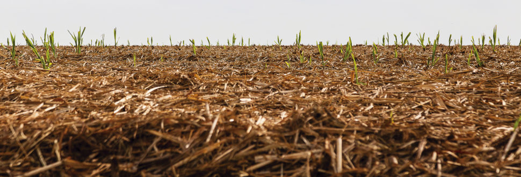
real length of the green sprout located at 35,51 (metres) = 0.2
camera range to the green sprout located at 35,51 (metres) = 1.7
